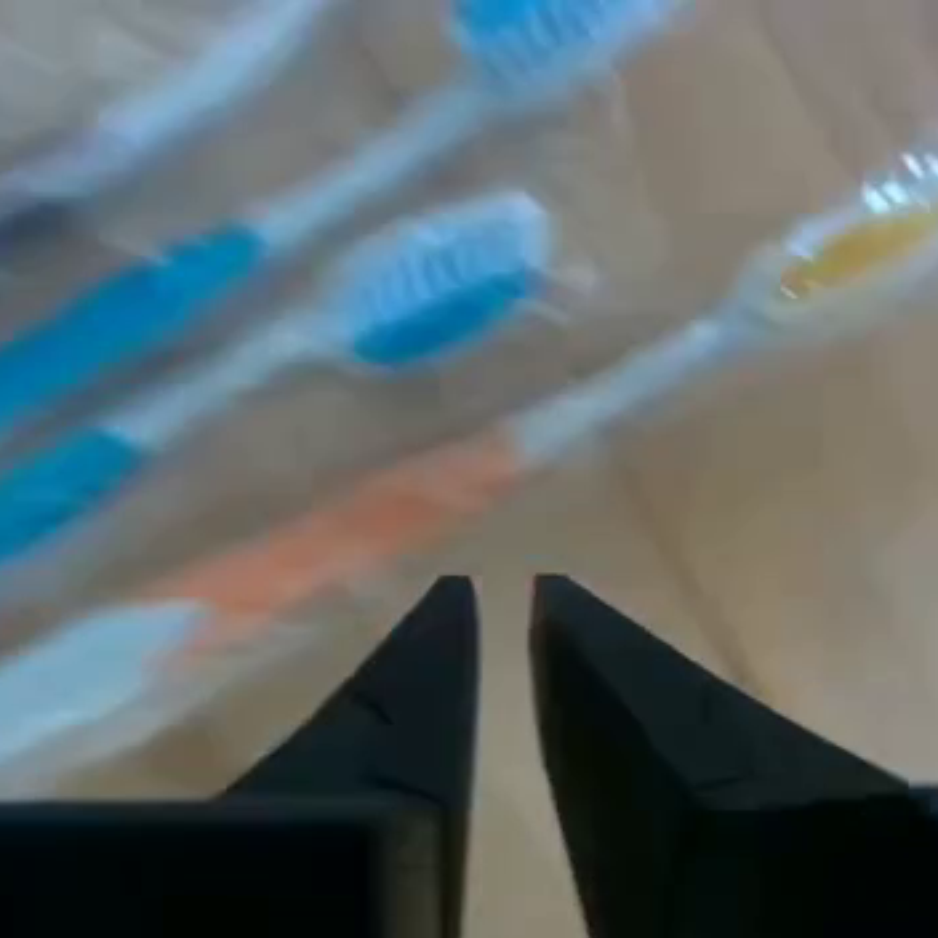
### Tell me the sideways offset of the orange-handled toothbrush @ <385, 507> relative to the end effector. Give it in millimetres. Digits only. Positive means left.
18

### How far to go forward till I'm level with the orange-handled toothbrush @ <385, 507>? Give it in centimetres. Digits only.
2.1

